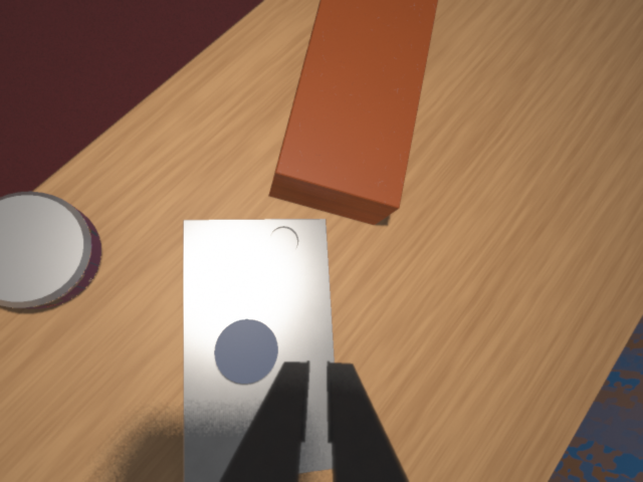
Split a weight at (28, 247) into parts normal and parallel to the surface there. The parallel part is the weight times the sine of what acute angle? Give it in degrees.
0
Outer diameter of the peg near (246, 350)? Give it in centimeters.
4.8
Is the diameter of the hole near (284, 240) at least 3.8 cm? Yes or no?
no
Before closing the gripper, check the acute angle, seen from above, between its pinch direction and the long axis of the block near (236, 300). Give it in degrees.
85
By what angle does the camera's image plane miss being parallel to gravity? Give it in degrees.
74
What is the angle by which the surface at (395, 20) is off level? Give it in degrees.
0
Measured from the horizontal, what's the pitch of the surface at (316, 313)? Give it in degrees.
0
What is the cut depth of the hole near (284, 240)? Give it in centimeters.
0.7
